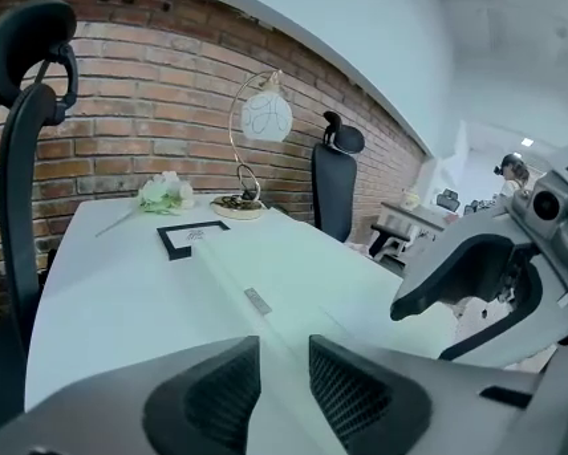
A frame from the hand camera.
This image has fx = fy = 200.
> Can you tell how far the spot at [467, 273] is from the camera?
11.4 cm.
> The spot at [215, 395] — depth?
6.6 cm.
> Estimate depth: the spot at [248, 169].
55.4 cm.
